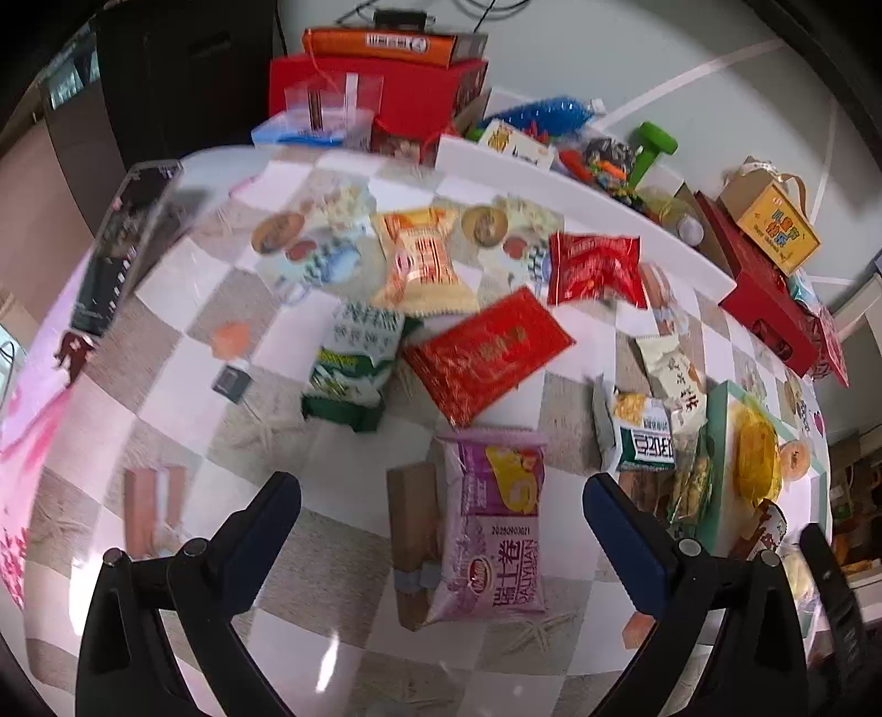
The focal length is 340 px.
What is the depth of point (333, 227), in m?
0.248
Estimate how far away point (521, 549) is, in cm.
14.1
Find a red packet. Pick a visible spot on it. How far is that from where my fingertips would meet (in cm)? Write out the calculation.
Where the fingertips would meet: at (439, 467), depth ≈ 13.1 cm
Red packet: at (467, 367), depth ≈ 20.5 cm
Forward = object depth - fingertip depth = 20.5 - 13.1 = 7.4 cm
Right of the fingertips ≈ 1.7 cm
Down from the fingertips ≈ -4.2 cm
Distance = sqrt(forward^2 + right^2 + down^2) = sqrt(7.4^2 + 1.7^2 + (-4.2)^2) = 8.7 cm
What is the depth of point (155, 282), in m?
0.173
